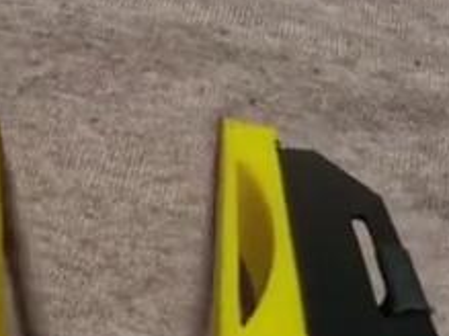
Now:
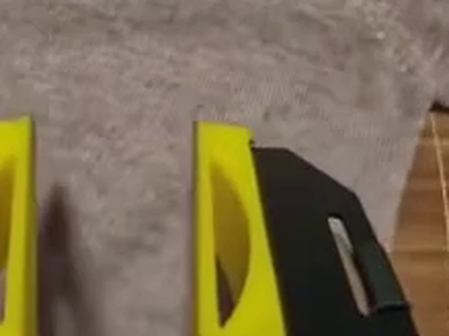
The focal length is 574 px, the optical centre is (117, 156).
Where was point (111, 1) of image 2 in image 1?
out of view
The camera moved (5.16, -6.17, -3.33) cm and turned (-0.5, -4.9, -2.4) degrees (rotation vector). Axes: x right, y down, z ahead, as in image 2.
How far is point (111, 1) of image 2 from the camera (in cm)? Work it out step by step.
Same point in image 1: out of view, so can't triangulate
Estimated depth ~ 24.2 cm
